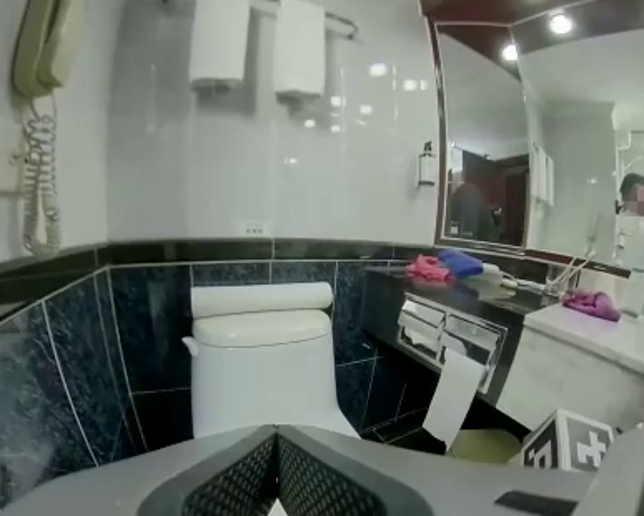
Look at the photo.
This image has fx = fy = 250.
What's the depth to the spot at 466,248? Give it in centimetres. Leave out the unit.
100.1
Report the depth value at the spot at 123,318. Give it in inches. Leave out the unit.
21.2
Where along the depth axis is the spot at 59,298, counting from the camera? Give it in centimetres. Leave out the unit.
26.4
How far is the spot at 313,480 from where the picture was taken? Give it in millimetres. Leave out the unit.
68
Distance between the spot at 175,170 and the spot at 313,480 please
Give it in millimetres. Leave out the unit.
701
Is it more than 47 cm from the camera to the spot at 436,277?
Yes
